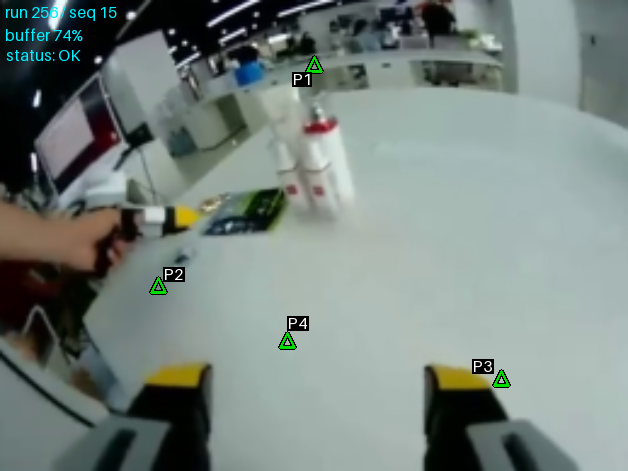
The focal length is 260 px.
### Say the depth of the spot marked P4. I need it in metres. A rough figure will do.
0.25 metres

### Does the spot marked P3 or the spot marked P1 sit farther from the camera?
the spot marked P1

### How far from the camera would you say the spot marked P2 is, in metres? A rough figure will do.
0.37 metres

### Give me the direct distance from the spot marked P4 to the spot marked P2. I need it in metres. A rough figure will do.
0.26 metres

